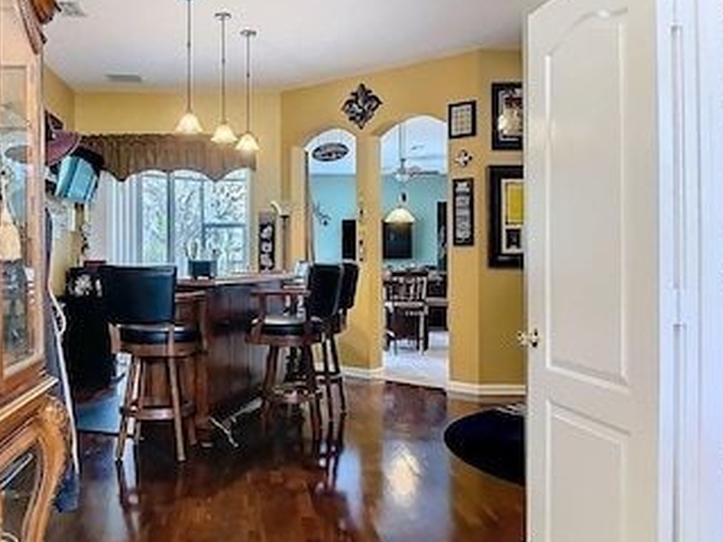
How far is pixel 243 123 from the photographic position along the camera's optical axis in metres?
7.20

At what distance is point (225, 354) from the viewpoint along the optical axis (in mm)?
4693

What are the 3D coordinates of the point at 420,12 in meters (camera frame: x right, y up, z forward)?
(0.39, 1.88, 5.17)

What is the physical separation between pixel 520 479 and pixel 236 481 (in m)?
1.49

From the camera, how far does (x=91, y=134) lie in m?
6.91

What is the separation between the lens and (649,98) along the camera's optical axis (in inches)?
74.1

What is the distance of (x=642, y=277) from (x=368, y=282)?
16.5 feet

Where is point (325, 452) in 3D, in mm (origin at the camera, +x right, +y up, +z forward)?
(-244, -1109, 4214)

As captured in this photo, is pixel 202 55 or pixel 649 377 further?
pixel 202 55

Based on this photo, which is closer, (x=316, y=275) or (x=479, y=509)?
(x=479, y=509)

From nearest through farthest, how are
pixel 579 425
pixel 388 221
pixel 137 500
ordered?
pixel 579 425, pixel 137 500, pixel 388 221

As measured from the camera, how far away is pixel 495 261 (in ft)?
20.5

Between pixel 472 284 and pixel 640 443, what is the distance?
4401 mm

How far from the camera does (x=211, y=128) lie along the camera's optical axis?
7051mm

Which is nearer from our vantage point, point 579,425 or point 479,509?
point 579,425

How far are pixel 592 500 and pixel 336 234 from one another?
37.1 ft

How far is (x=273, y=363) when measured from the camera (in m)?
4.75

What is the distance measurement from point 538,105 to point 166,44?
4.00 m

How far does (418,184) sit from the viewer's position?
13825mm

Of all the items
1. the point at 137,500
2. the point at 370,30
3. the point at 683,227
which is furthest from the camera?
the point at 370,30

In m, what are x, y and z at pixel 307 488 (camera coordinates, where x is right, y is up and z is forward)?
(-0.30, -1.12, 3.53)

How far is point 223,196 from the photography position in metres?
7.77

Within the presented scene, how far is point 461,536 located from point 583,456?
1041 mm
